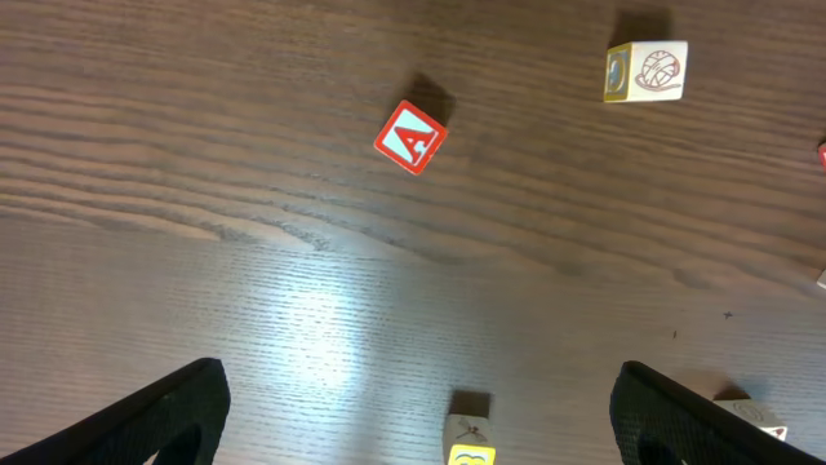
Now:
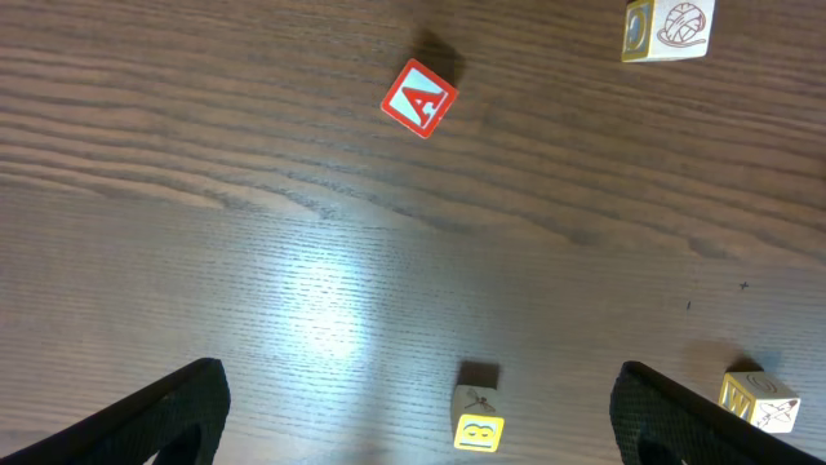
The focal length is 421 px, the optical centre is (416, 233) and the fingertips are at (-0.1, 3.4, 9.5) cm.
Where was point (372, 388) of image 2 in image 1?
[364, 417]
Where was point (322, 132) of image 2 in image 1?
[317, 167]
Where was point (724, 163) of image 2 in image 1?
[705, 197]
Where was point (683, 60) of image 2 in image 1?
[661, 101]
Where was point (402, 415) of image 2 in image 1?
[394, 445]
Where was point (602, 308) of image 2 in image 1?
[590, 337]
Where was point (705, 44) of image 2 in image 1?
[680, 88]
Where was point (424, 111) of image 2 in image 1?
[415, 149]
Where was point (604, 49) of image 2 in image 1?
[587, 90]
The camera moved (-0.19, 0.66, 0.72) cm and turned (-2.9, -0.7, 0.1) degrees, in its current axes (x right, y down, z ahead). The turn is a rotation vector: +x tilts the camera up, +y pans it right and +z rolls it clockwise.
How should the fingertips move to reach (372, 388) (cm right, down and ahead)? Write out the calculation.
Same point in image 1: (364, 417)
Lens distortion: small
With the camera's turn undone = (364, 417) rotated by (2.9, 0.7, -0.1) degrees = (371, 392)
Shift in y = 392 - 388 = 4 px, too small to triangulate
Estimated depth ≈ 30.5 cm
Right of the camera = (x - centre x) * depth / focal length = (372 - 416) * 30.5 / 421 = -3.2 cm
Down from the camera = (y - centre y) * depth / focal length = (388 - 233) * 30.5 / 421 = 11.2 cm
From the fingertips = (right, down, depth) - fingertips = (-3.2, 11.2, 30.5) - (-0.1, 3.4, 9.5) = (-3.1, 7.8, 21.0) cm
If I closed now, would that point be between the fingertips? no
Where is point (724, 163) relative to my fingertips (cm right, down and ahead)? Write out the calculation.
Same point in image 1: (705, 197)
Lens distortion: small
With the camera's turn undone = (705, 197) rotated by (2.9, 0.7, -0.1) degrees = (714, 175)
Shift in y = 175 - 163 = 12 px
Pixels from centre = 175 - 233 = -58 px
Depth = (focal length * move down - pixels from centre * move ahead) / shift = (421 * 0.66 - (-58) * 0.72) / 12 = (277.86 - (-41.76)) / 12 = 319.62 / 12 = 26.6 cm
Right of the camera ≈ 19.7 cm
Down from the camera ≈ -4.5 cm
From the fingertips = (right, down, depth) - fingertips = (19.7, -4.5, 26.6) - (-0.1, 3.4, 9.5) = (19.8, -7.9, 17.1) cm
If I closed now, would that point be between the fingertips? no
